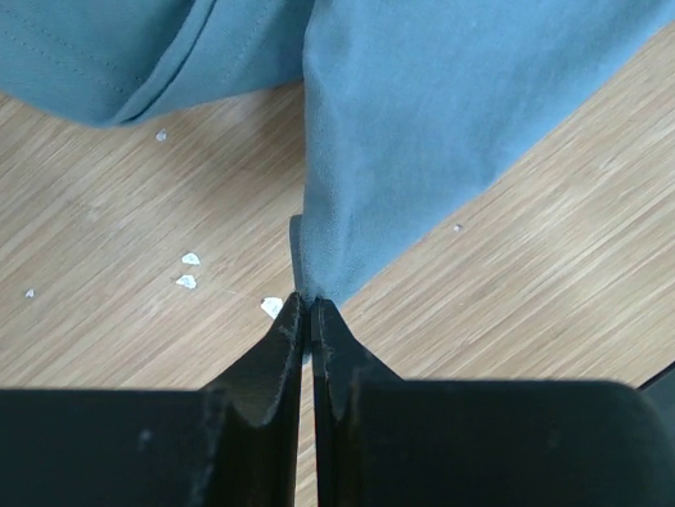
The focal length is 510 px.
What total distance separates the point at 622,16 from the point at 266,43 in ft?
0.434

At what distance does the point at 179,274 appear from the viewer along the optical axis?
0.677ft

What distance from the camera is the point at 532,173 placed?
0.770ft

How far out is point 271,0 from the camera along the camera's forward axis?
6.43 inches

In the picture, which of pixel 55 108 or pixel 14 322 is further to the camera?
pixel 14 322

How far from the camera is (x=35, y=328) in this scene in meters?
0.198

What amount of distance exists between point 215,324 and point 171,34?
11.9cm

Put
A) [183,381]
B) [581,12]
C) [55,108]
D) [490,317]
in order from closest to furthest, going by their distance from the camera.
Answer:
[55,108]
[581,12]
[183,381]
[490,317]

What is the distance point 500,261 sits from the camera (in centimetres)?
25.3

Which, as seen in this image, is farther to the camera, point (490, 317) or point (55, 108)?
point (490, 317)

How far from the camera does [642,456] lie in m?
0.032

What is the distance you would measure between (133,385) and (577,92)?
0.731 ft

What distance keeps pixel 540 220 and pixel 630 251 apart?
0.068 meters

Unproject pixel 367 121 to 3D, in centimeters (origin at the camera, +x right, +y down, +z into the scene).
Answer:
(1.0, -4.6, 17.7)

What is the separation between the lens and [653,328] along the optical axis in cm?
31.3

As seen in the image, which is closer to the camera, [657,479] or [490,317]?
[657,479]

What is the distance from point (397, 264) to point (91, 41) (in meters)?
0.151

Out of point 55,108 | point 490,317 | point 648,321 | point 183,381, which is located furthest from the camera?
point 648,321

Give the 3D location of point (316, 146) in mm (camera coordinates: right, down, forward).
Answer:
(-7, -35, 164)

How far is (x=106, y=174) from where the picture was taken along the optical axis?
180 mm

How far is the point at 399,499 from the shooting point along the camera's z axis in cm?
3.2

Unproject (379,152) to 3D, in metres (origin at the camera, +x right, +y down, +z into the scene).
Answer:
(0.015, -0.036, 0.182)

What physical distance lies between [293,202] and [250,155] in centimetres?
2.7
